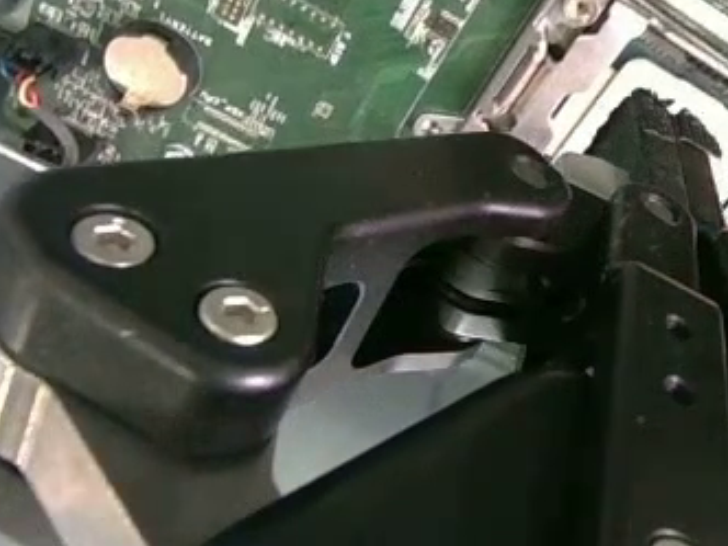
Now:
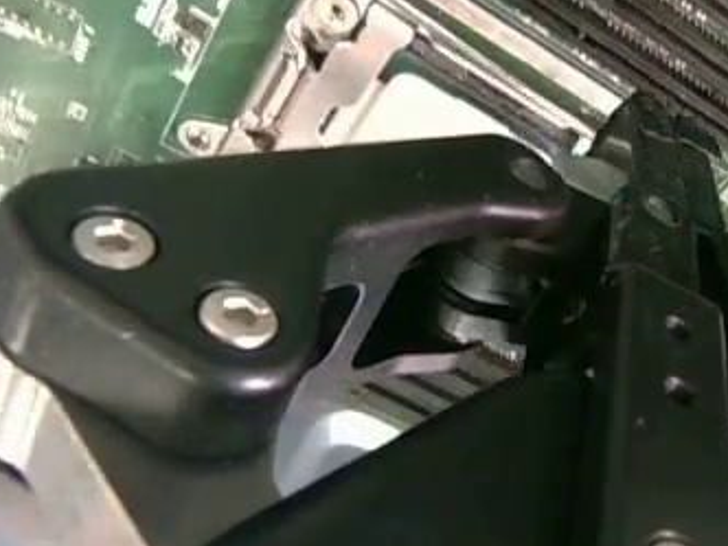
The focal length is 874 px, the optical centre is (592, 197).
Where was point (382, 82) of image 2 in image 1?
[615, 69]
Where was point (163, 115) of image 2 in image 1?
[401, 110]
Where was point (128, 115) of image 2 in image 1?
[369, 111]
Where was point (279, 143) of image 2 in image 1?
[513, 128]
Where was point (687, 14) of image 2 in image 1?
out of view
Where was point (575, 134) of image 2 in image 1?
out of view
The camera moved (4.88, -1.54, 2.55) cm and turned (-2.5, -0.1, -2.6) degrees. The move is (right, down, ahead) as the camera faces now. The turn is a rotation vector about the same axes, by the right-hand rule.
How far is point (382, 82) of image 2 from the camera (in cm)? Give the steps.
Match in image 1: (615, 69)
Lens distortion: small
Corrected for the turn = (615, 69) rotated by (2.5, 0.1, 2.6) degrees = (623, 31)
Parallax in x = 623 − 382 = 241 px
Pixels from centre = 623 − 592 = 31 px
Depth = (focal length × move right − pixels from centre × move ahead) / parallax = (874 × 4.88 − 31 × 2.55) / 241 = (4265.12 − 79.05) / 241 = 4186.07 / 241 = 17.4 cm
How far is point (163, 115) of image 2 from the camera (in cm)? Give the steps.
Match in image 1: (401, 110)
Lens distortion: small
Corrected for the turn = (401, 110) rotated by (2.5, 0.1, 2.6) degrees = (407, 63)
Parallax in x = 407 − 163 = 244 px
Pixels from centre = 407 − 592 = -185 px
Depth = (focal length × move right − pixels from centre × move ahead) / parallax = (874 × 4.88 − (-185) × 2.55) / 244 = (4265.12 − (-471.75)) / 244 = 4736.87 / 244 = 19.4 cm
